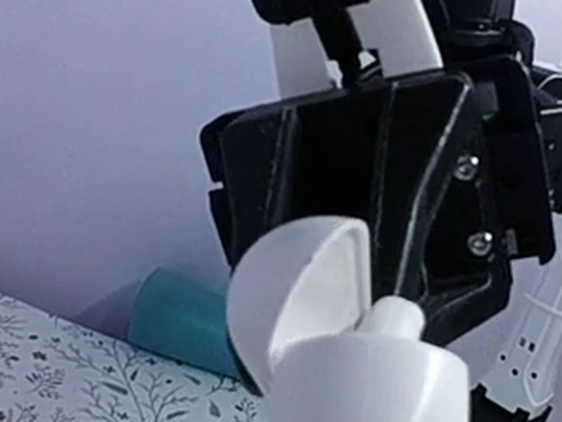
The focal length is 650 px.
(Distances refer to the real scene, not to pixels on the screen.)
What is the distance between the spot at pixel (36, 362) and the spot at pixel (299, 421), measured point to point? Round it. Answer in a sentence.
The segment joining the spot at pixel (36, 362) and the spot at pixel (299, 421) has a length of 65cm.
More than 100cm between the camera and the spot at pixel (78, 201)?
no
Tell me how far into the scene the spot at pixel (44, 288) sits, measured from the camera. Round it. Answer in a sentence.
Seen from the camera, the spot at pixel (44, 288) lies at a depth of 81cm.
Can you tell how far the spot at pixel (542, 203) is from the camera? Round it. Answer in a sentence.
Looking through the camera, the spot at pixel (542, 203) is about 18cm away.
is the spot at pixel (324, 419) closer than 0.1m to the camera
yes
